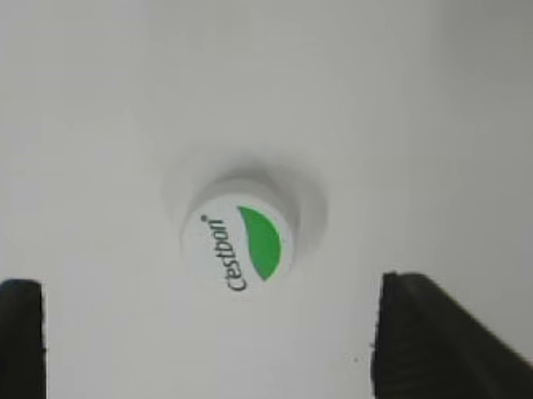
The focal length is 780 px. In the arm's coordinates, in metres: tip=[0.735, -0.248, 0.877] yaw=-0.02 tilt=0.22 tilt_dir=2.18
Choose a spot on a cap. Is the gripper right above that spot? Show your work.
Cap: at (238, 241)
Spot straight below the gripper: (248, 189)
Error right in the picture ≈ -0.002 m
Error up in the picture ≈ -0.013 m
Picture right, in the arm's axes = (cos(yaw), sin(yaw)) = (cos(-0.02), sin(-0.02)) = (1.000, -0.020)
Picture up, in the arm's axes = (-sin(yaw), cos(yaw)) = (0.020, 1.000)
Move = error right × picture right + error up × picture up = -0.002 × (1.000, -0.020) + (-0.013) × (0.020, 1.000) = (-0.002, -0.013) m
Goal = tip + move = (0.735, -0.248) + (-0.002, -0.013) = (0.733, -0.261) m
Distance to move = √((-0.002)² + (-0.013)²) = 0.013 m
Lined up (within 0.02 m)? 0.013 < 0.02, so yes
